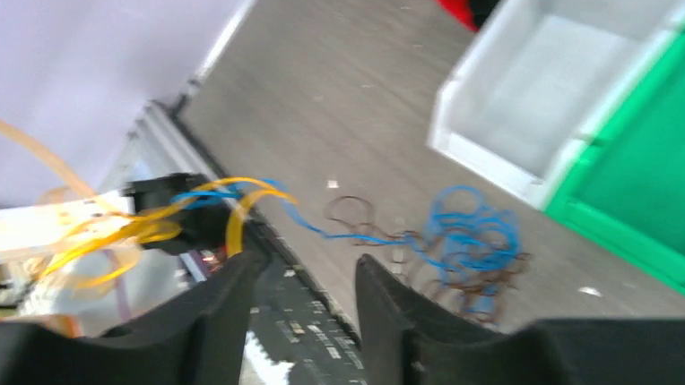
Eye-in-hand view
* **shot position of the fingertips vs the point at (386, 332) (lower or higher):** higher
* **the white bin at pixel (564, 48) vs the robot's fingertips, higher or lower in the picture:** higher
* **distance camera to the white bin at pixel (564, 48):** 36.4 centimeters
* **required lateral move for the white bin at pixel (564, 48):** right
